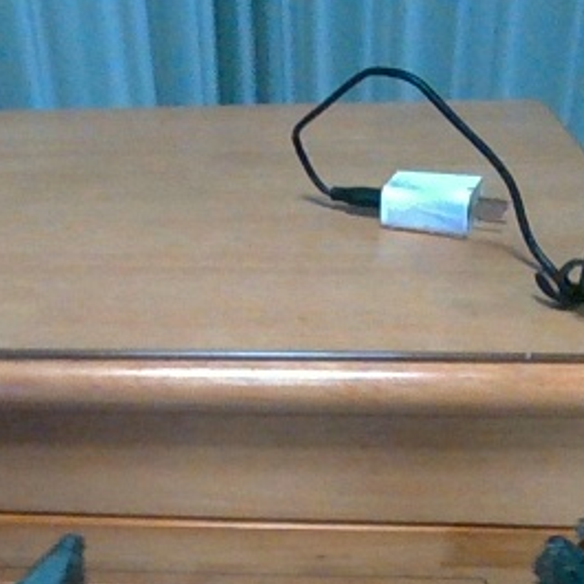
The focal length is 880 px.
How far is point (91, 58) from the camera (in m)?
1.275
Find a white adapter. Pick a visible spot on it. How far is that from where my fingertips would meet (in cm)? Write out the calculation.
Where the fingertips would meet: pixel (295, 558), depth ~ 10.0 cm
White adapter: pixel (424, 201), depth ~ 44.9 cm
Forward = object depth - fingertip depth = 44.9 - 10.0 = 34.9 cm
Right of the fingertips ~ 9.4 cm
Down from the fingertips ~ -10.4 cm
Total distance = sqrt(forward**2 + right**2 + down**2) = sqrt(34.9**2 + 9.4**2 + (-10.4)**2) = 37.6 cm
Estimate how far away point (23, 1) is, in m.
1.240
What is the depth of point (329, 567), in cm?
40.9
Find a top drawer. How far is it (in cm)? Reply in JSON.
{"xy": [232, 466], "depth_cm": 38.2}
